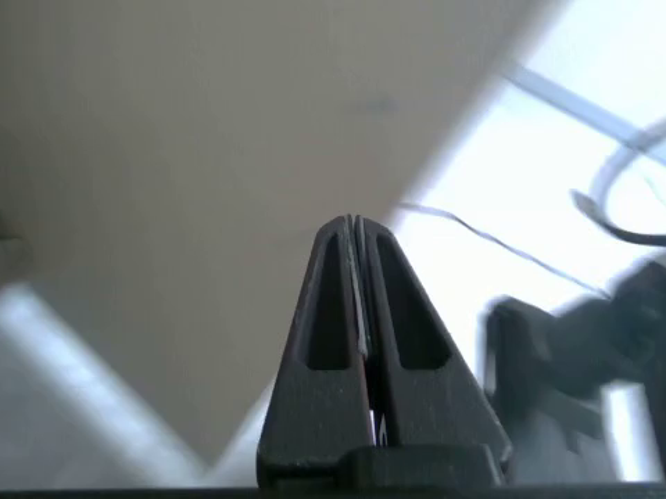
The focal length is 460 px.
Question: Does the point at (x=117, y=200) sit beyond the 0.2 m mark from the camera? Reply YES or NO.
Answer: YES.

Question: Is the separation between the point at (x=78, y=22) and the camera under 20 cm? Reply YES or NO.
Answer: NO.

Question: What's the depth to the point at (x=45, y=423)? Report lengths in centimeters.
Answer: Its depth is about 65.2 cm.

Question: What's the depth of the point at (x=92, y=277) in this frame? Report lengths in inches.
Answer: 22.8 in from the camera.

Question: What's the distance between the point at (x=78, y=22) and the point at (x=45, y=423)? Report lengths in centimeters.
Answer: It comes to 57.9 cm.

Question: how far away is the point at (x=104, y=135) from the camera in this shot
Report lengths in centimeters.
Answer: I'd say 42.1 cm.

